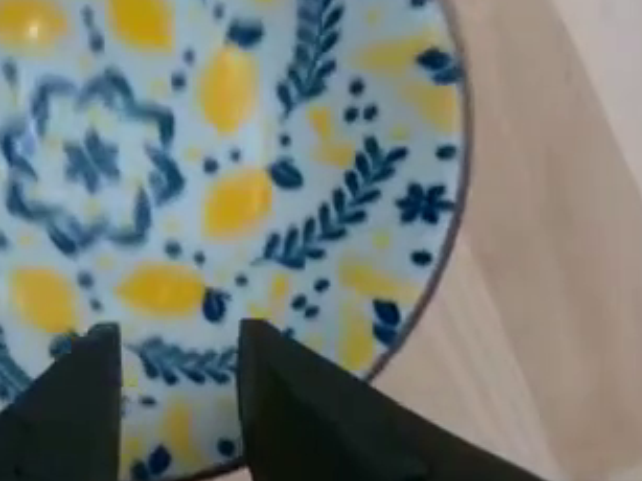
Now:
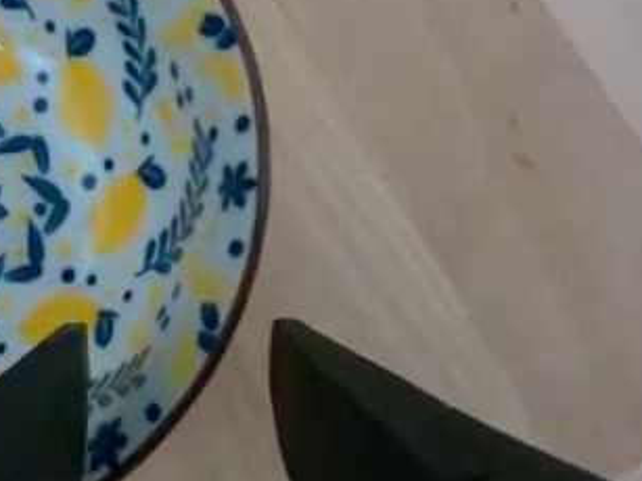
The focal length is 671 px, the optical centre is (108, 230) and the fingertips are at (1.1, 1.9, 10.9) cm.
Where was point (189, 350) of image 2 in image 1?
[363, 341]
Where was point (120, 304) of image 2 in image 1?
[232, 287]
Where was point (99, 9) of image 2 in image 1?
[285, 10]
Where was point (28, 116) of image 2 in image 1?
[163, 87]
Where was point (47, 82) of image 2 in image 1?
[192, 61]
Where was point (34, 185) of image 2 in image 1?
[152, 155]
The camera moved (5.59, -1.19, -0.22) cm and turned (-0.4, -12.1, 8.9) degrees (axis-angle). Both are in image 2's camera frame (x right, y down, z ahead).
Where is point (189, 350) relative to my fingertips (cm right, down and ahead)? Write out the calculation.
In image 1: (363, 341)
Lens distortion: small
Without the rotation = (363, 341) rotated by (0.4, 12.1, -8.9) degrees = (558, 291)
Shift in x = 558 − 189 = 369 px
Pixels from centre = 558 − 108 = 450 px
Depth = (focal length × move right − pixels from centre × move ahead) ÷ shift = (671 × 5.59 − 450 × (-0.22)) ÷ 369 = (3750.89 − (-99)) ÷ 369 = 3849.89 ÷ 369 = 10.4 cm
Right of the camera = (x − centre x) × depth ÷ focal length = (189 − 108) × 10.4 ÷ 671 = 1.3 cm
Down from the camera = (y − centre y) × depth ÷ focal length = (350 − 230) × 10.4 ÷ 671 = 1.9 cm
Offset = (right, down, depth) − fingertips = (1.3, 1.9, 10.4) − (1.1, 1.9, 10.9) = (0.2, 0.0, -0.5) cm
If I closed now, would that point be between the fingertips? yes
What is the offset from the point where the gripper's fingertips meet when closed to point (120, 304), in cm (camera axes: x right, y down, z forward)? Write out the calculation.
In image 1: (232, 287)
Lens distortion: small
Without the rotation = (232, 287) rotated by (0.4, 12.1, -8.9) degrees = (394, 253)
Shift in x = 394 − 120 = 274 px
Pixels from centre = 394 − 108 = 286 px
Depth = (focal length × move right − pixels from centre × move ahead) ÷ shift = (671 × 5.59 − 286 × (-0.22)) ÷ 274 = (3750.89 − (-62.92)) ÷ 274 = 3813.81 ÷ 274 = 13.9 cm
Right of the camera = (x − centre x) × depth ÷ focal length = (120 − 108) × 13.9 ÷ 671 = 0.2 cm
Down from the camera = (y − centre y) × depth ÷ focal length = (304 − 230) × 13.9 ÷ 671 = 1.5 cm
Offset = (right, down, depth) − fingertips = (0.2, 1.5, 13.9) − (1.1, 1.9, 10.9) = (-0.9, -0.4, 3.0) cm
If I closed now, would that point be between the fingertips? no
